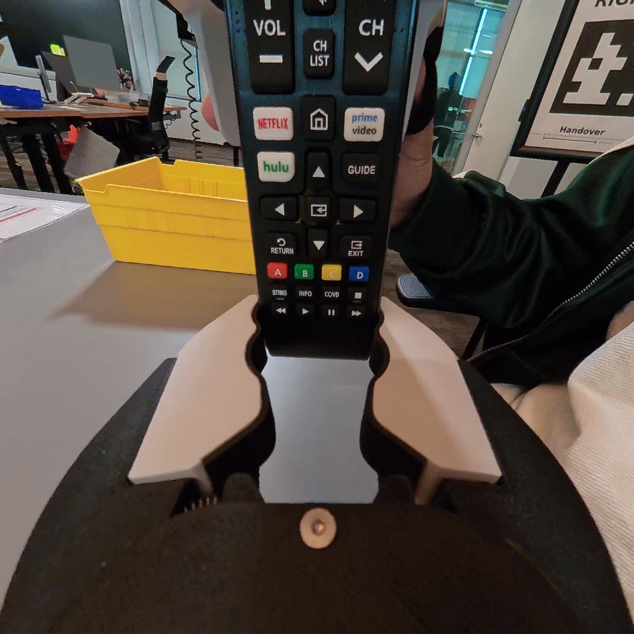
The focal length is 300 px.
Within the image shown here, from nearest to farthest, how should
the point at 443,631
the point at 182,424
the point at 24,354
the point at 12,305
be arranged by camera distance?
the point at 443,631 < the point at 182,424 < the point at 24,354 < the point at 12,305

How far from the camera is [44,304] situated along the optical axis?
0.324 m

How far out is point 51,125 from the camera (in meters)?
2.203

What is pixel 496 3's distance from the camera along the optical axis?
4065mm

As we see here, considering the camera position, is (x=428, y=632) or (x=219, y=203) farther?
(x=219, y=203)

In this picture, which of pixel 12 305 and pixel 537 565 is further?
pixel 12 305

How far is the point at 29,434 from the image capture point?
0.206m

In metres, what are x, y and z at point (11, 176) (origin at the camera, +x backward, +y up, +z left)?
(-3.028, 1.356, 2.933)

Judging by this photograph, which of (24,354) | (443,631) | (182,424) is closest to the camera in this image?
(443,631)

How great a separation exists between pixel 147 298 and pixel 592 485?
0.421 meters

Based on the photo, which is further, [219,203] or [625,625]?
[219,203]

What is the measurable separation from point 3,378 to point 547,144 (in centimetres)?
101.1

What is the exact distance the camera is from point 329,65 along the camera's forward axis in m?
0.073

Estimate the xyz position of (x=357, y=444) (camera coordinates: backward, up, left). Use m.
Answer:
(-0.224, -0.095, -0.031)

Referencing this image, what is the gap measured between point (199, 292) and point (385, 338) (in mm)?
327

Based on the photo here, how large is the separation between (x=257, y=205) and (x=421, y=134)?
5.48 inches

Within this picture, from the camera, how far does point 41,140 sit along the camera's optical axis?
2.441 metres

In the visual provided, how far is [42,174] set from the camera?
255.1 centimetres

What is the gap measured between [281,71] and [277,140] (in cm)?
1.5

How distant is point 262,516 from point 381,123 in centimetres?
9.2

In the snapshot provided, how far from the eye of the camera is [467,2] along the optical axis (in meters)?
4.316

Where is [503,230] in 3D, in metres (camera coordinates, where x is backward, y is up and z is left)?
(-0.262, 0.075, -0.164)

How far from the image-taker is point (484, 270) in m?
0.272
